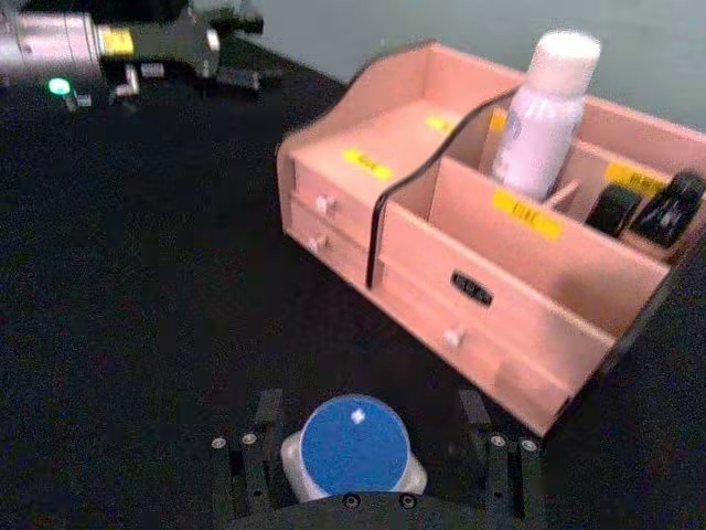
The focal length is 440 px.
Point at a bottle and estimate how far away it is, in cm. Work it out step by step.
Pixel: (545, 115)
Opposite edges: (514, 97), (578, 124)
Apparent span = √((578 − 514)² + (124 − 97)²) = 69 px
Physical span ≈ 4.2 cm
Depth = focal length × physical span / apparent span = 440 × 4.2 / 69 = 26.8 cm
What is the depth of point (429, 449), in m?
0.27
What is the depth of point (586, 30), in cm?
41.7
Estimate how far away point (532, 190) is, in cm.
29.4
